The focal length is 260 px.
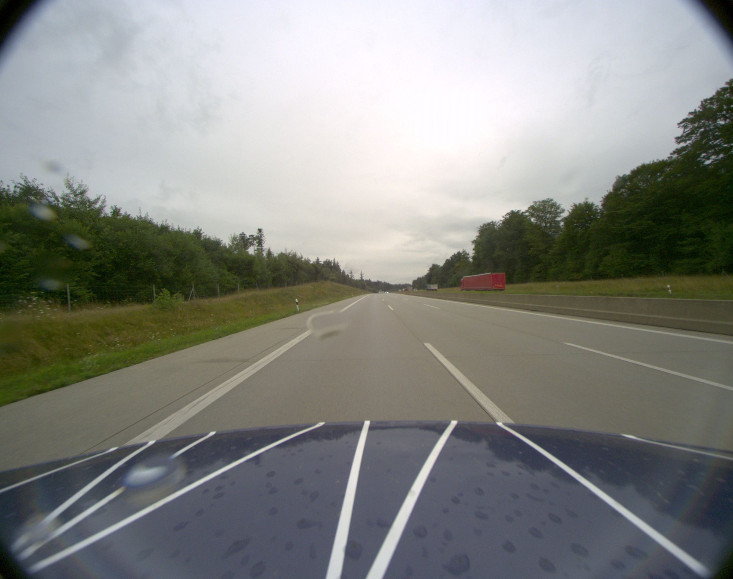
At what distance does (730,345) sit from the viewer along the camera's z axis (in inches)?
256

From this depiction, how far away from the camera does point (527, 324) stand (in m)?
10.9

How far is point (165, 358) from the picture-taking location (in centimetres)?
680

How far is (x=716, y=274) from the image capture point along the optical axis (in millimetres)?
33150

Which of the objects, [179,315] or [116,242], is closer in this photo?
[179,315]

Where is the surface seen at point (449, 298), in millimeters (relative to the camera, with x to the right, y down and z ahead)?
(10761, 743, 33961)

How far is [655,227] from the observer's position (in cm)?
4023

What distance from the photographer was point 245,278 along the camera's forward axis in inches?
1971

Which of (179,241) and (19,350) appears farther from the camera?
(179,241)

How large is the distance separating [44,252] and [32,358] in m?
18.5

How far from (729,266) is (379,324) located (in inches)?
1892

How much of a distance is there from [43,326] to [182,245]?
85.0 feet

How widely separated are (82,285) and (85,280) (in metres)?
0.47

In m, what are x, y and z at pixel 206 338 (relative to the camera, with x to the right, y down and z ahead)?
(-5.86, 1.67, 9.34)

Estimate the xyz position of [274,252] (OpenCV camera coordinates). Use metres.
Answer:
(-28.53, -12.13, 78.44)

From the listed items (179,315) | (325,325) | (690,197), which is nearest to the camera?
(325,325)

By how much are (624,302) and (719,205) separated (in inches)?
1881

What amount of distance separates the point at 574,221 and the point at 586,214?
2.91m

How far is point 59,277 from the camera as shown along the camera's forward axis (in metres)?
17.3

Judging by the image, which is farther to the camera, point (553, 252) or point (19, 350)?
point (553, 252)

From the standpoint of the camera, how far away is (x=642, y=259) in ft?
137

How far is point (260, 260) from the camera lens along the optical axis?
53.8 meters

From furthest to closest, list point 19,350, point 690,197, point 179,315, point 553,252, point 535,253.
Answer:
1. point 535,253
2. point 553,252
3. point 690,197
4. point 179,315
5. point 19,350
